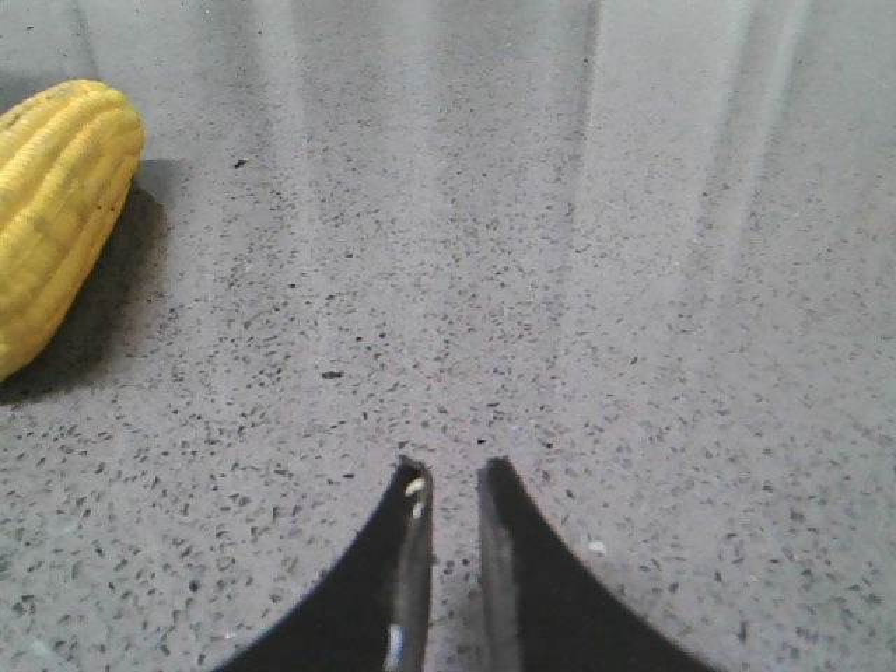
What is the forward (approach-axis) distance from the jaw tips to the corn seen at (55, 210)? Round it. Roughly 10 centimeters ahead of the tips.
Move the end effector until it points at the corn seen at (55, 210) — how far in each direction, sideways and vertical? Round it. The move is 11 centimeters to the left and 3 centimeters up.
